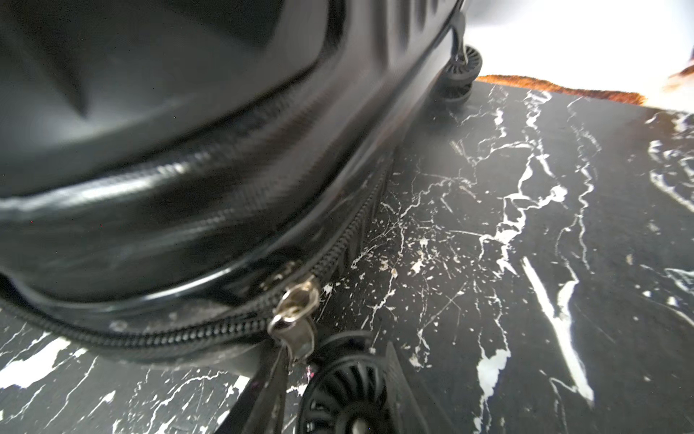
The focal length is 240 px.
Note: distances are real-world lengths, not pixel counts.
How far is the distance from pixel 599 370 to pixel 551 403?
3.5 cm

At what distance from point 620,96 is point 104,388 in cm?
58.4

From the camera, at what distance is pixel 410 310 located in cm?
16.0

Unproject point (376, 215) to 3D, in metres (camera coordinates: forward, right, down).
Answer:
(0.209, 0.032, -0.003)

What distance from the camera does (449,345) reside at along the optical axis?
0.479 feet

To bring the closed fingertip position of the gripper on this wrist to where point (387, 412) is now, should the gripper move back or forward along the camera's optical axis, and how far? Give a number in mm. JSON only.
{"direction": "back", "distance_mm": 20}

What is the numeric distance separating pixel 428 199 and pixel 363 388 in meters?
0.17

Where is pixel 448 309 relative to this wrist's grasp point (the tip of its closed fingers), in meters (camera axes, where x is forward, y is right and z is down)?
(0.064, 0.071, 0.004)

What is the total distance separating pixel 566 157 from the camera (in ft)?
0.78

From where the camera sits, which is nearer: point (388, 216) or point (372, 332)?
point (372, 332)

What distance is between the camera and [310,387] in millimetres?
72

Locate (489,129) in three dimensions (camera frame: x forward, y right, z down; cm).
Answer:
(27.2, 16.9, -9.4)

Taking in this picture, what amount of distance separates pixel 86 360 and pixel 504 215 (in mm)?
314

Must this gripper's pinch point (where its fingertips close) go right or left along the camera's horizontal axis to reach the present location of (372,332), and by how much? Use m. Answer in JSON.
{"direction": "right", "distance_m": 0.021}

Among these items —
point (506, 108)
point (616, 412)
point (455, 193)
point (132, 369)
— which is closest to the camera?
point (616, 412)

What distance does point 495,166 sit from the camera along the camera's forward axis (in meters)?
0.24

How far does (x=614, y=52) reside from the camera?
29.9 centimetres

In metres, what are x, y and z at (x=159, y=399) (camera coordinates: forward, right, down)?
(0.140, -0.103, 0.097)

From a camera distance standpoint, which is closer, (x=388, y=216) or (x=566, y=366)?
(x=566, y=366)

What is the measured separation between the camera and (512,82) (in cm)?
35.4

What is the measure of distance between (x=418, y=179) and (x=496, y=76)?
27.2 cm

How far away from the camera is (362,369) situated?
78 millimetres

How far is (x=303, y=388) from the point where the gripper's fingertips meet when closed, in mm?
61

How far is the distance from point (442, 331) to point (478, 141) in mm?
201

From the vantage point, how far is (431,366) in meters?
0.14

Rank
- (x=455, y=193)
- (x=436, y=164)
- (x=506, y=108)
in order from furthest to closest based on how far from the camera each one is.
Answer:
(x=506, y=108)
(x=436, y=164)
(x=455, y=193)
